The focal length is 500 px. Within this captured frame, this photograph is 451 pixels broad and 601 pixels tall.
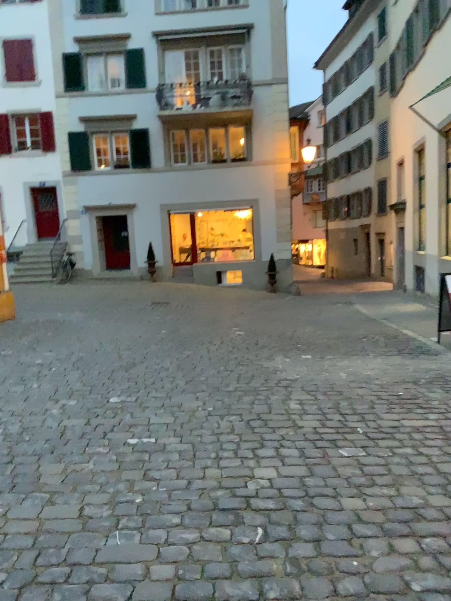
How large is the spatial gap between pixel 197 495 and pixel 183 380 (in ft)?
7.39

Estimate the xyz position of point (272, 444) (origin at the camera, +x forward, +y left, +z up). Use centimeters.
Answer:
(329, -32, -99)

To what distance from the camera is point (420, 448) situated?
128 inches

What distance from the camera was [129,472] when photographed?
287 centimetres

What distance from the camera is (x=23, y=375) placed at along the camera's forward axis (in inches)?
190

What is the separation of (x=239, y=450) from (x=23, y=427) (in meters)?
1.59

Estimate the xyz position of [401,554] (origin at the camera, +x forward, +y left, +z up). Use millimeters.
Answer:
(2115, -754, -1107)

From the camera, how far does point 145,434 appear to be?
3.45m

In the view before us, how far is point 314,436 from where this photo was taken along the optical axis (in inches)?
134

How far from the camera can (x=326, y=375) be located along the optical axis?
4.95 meters

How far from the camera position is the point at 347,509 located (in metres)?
2.45

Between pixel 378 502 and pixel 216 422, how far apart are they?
1.44 m

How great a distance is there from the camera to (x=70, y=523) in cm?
233

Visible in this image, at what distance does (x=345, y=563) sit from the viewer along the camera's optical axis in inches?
80.6

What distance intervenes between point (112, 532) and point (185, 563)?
0.40 m

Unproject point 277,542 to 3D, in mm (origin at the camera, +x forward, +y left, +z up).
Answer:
(2186, -232, -1093)
